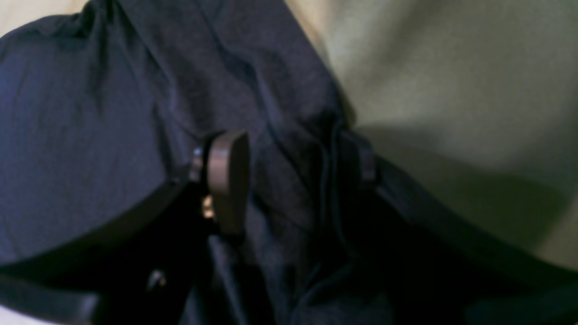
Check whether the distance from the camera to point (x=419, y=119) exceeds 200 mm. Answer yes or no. No
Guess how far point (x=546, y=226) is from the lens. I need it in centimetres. About 9.5 cm.
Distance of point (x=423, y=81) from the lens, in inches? Depth: 4.1 in.
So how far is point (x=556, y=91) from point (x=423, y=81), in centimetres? Estimated: 4.7 cm.
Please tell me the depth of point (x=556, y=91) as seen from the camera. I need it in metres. That's 0.092 m.
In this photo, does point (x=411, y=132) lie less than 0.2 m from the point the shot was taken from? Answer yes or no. Yes
